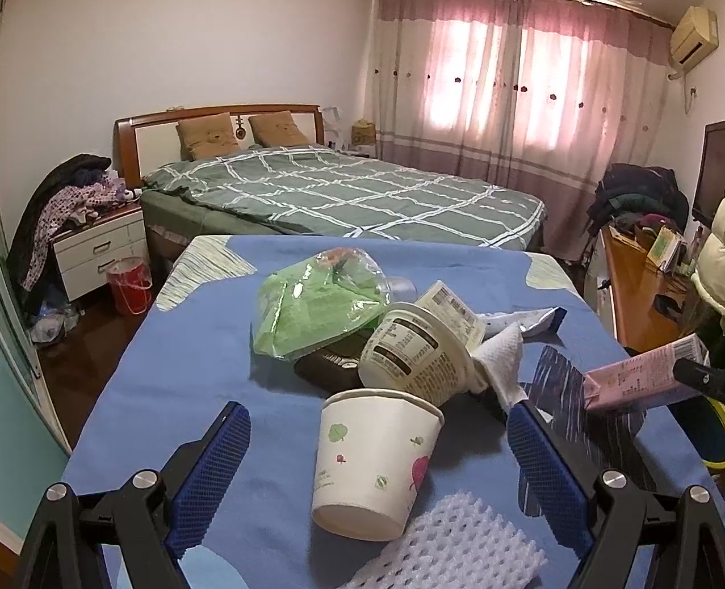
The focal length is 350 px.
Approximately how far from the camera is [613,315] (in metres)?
0.887

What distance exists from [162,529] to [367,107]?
402.1cm

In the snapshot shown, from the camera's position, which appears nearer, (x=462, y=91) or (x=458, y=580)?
(x=458, y=580)

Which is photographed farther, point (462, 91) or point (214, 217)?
point (462, 91)

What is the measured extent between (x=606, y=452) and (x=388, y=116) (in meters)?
3.711

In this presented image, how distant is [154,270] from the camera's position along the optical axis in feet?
6.019

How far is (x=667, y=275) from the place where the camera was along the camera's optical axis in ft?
4.082

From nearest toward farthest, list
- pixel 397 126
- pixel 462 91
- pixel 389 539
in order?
pixel 389 539 < pixel 462 91 < pixel 397 126

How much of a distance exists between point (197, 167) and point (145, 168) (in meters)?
0.429

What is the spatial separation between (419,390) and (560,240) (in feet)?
10.098

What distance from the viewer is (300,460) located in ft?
0.755

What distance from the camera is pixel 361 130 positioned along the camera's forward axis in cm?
353.6

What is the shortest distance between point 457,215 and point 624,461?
1.360 metres

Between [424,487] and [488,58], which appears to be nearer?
[424,487]

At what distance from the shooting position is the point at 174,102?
76.05 inches

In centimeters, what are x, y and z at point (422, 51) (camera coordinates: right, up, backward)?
(57.5, 247.5, -286.9)

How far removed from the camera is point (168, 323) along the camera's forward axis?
359 mm

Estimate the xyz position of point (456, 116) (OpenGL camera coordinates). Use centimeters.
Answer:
(88.6, 173.3, -297.7)

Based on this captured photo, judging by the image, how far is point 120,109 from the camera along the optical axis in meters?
1.621

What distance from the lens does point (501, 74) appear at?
8.323ft

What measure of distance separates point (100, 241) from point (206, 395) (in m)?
1.833

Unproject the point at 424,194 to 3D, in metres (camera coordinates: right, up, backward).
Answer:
(0.339, 0.554, -1.845)

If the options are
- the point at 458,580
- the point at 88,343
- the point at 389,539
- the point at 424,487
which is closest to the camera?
the point at 458,580
